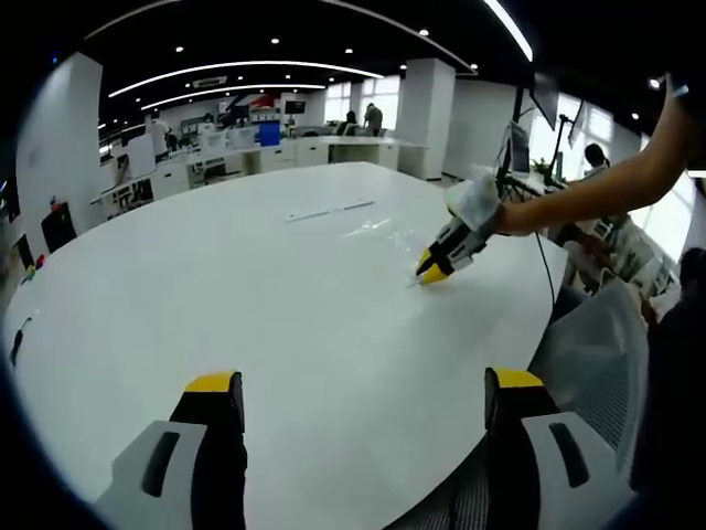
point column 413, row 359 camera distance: 27.2 centimeters.
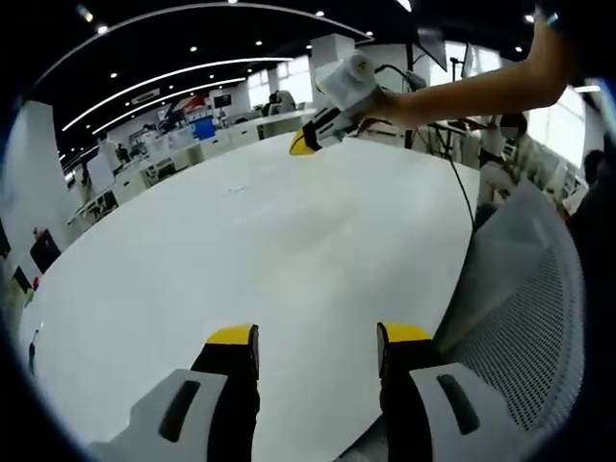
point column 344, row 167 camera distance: 63.4 centimeters.
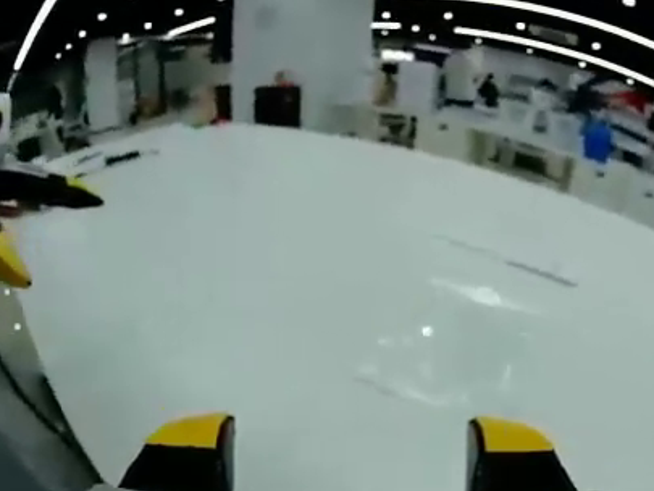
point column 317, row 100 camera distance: 257.9 centimeters.
